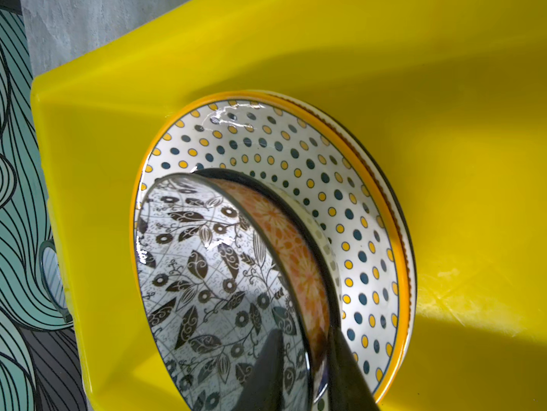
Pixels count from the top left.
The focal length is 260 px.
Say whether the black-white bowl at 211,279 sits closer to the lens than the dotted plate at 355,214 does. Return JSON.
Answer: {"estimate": false}
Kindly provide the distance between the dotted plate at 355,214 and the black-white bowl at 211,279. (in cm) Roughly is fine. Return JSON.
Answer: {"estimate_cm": 9}
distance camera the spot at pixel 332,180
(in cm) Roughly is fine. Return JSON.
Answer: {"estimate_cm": 14}
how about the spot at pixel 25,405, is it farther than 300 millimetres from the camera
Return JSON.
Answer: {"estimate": true}
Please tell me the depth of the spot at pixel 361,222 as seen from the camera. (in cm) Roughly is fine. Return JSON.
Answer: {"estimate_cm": 14}
